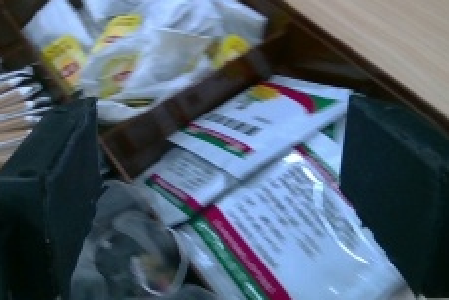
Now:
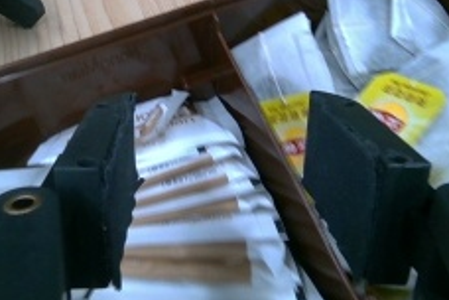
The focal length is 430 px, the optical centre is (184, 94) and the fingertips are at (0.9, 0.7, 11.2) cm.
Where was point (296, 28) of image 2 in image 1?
[57, 1]
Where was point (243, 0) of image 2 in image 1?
out of view
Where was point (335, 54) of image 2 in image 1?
[87, 13]
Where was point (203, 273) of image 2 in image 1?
[2, 136]
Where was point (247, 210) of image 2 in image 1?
[32, 104]
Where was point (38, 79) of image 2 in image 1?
out of view
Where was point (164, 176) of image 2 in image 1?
out of view
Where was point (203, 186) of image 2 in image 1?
[4, 98]
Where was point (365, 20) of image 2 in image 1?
out of view
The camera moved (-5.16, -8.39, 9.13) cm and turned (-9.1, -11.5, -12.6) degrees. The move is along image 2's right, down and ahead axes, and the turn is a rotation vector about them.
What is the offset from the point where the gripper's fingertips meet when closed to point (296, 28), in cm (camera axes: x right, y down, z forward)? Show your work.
Same point in image 1: (57, 1)
Lens distortion: small
With the camera's turn undone = (57, 1) rotated by (9.1, 11.5, 12.6) degrees = (173, -86)
Parallax in x = 173 − 296 = -123 px
Pixels from centre = 173 − 184 = -11 px
Depth = (focal length × move right − pixels from centre × move ahead) ÷ parallax = (430 × (-5.16) − (-11) × 9.13) ÷ (-123) = (-2218.8 − (-100.43)) ÷ (-123) = -2118.37 ÷ (-123) = 17.2 cm
Right of the camera = (x − centre x) × depth ÷ focal length = (296 − 184) × 17.2 ÷ 430 = 4.5 cm
Down from the camera = (y − centre y) × depth ÷ focal length = (28 − 94) × 17.2 ÷ 430 = -2.6 cm
From the fingertips = (right, down, depth) − fingertips = (4.5, -2.6, 17.2) − (0.9, 0.7, 11.2) = (3.6, -3.3, 6.0) cm
Between the fingers? no
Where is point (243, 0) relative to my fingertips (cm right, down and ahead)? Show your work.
Same point in image 1: out of view, so can't triangulate
Depth by eye ≈ 16.8 cm
Right of the camera = (x − centre x) × depth ÷ focal length = (243 − 184) × 16.8 ÷ 430 = 2.3 cm
Down from the camera = (y − centre y) × depth ÷ focal length = (0 − 94) × 16.8 ÷ 430 = -3.7 cm
From the fingertips = (right, down, depth) − fingertips = (2.3, -3.7, 16.8) − (0.9, 0.7, 11.2) = (1.4, -4.4, 5.6) cm
Between the fingers? no
